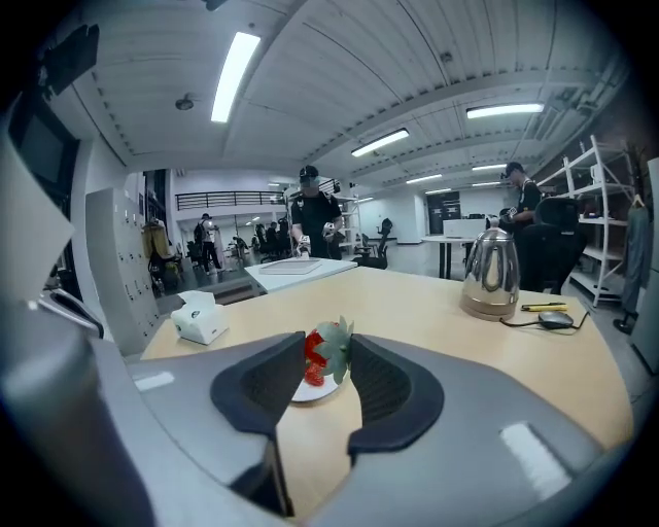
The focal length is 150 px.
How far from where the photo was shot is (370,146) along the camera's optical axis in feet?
7.937

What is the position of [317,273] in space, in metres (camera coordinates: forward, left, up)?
(0.847, 0.071, -0.087)

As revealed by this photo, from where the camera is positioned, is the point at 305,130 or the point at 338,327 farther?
the point at 305,130

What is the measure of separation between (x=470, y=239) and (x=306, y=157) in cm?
361.1

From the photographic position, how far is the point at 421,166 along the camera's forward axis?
3.832 metres

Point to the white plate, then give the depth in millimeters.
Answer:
(307, 393), 180 millimeters

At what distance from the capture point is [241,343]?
1.029 ft

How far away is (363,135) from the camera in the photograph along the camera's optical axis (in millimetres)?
2344

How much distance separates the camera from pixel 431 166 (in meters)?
3.751

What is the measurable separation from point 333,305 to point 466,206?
5470 millimetres

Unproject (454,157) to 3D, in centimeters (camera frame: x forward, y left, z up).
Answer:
(307.4, -331.9, 266.8)

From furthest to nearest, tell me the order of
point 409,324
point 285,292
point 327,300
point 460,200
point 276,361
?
point 460,200
point 285,292
point 327,300
point 409,324
point 276,361

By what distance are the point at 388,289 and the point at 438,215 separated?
498.1 centimetres

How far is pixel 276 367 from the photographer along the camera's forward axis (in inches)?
2.70

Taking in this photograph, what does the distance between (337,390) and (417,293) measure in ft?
1.328

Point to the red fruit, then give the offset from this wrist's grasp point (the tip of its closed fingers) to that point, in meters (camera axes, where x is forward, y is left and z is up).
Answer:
(313,350), offset (-0.007, 0.005, -0.013)

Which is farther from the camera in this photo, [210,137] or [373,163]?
[373,163]

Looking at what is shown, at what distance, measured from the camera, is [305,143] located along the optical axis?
2.702m

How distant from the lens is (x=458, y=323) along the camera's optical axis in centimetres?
28.2
